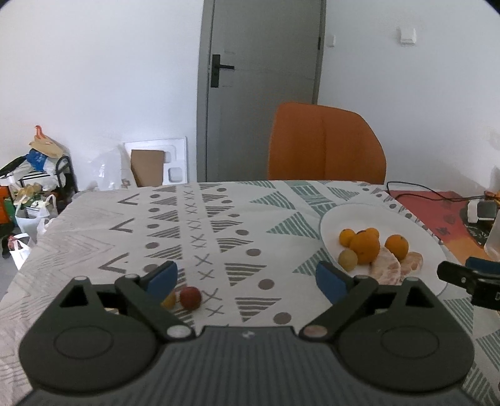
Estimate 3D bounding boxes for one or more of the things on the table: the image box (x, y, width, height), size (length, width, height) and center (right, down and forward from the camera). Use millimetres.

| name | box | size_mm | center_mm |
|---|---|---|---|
| red round fruit | [179, 286, 23, 24] | [21, 17, 18] | [-60, 98, 216] |

